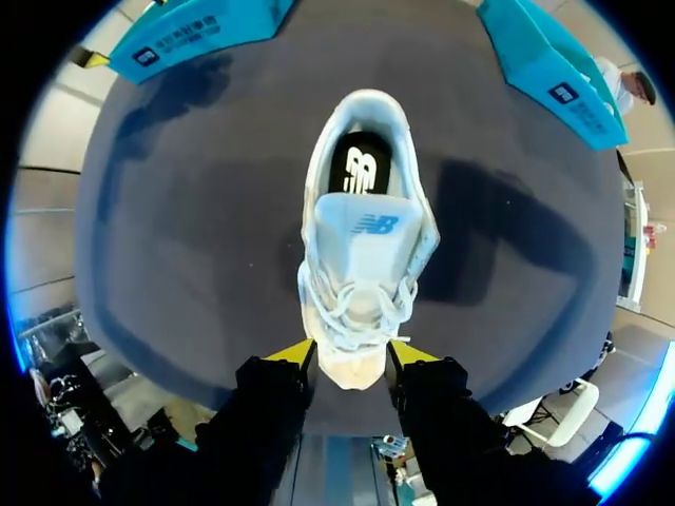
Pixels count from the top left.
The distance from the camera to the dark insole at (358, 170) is 8.0 in.
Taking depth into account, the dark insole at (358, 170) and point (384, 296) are 4.9 in apart.
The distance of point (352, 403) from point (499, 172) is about 15.5 in.
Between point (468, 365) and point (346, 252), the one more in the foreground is point (346, 252).
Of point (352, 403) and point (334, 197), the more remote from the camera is point (352, 403).
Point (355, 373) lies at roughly 7.8 in from the camera.
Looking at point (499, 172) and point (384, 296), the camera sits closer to point (384, 296).
